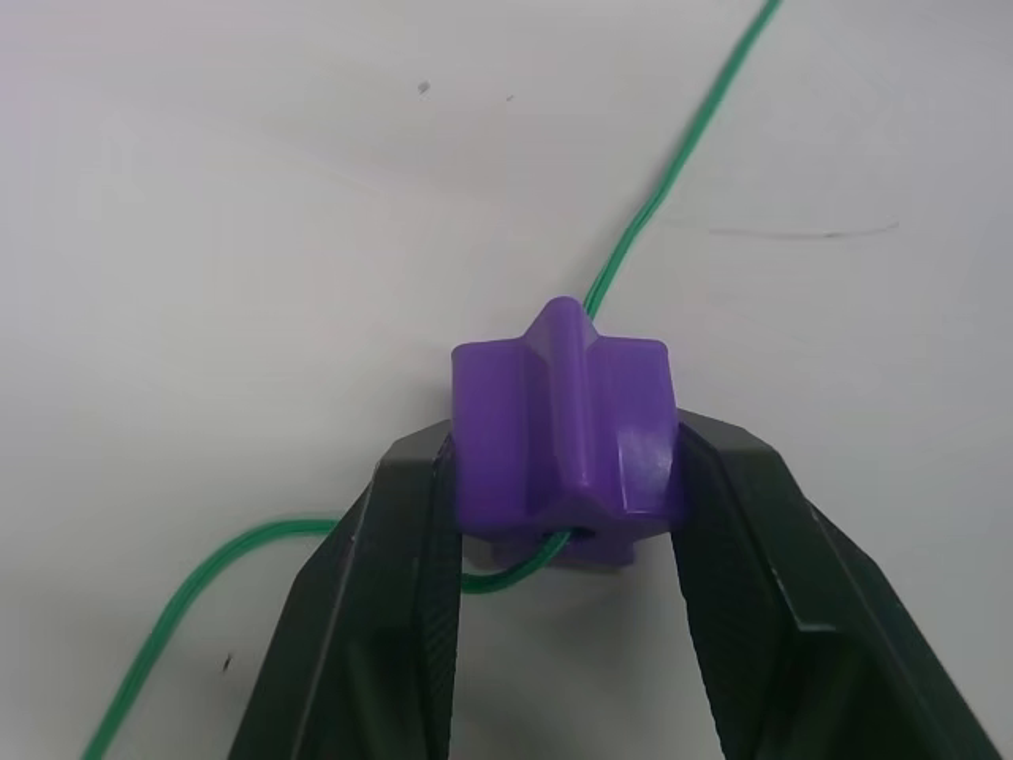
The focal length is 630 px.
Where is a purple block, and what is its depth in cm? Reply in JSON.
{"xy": [564, 431], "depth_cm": 7.6}
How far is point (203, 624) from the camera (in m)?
0.096
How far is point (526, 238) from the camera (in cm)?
12.3
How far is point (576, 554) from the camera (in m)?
0.093
